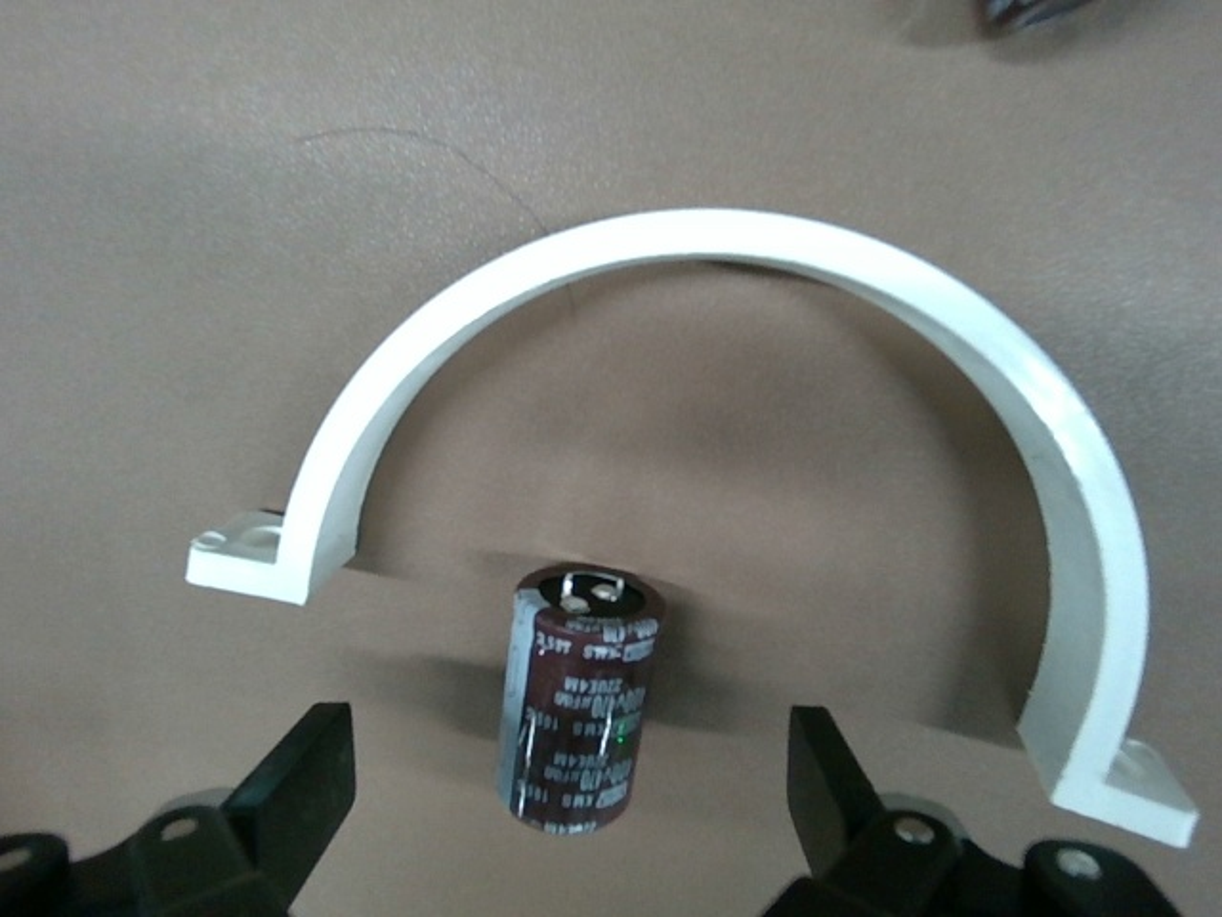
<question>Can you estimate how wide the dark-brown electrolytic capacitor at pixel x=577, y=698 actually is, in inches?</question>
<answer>Around 1.1 inches</answer>
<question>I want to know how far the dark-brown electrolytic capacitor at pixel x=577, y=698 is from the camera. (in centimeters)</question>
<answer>Around 13.8 centimeters</answer>
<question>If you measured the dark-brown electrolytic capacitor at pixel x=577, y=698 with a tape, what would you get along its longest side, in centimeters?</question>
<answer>Around 5.3 centimeters</answer>
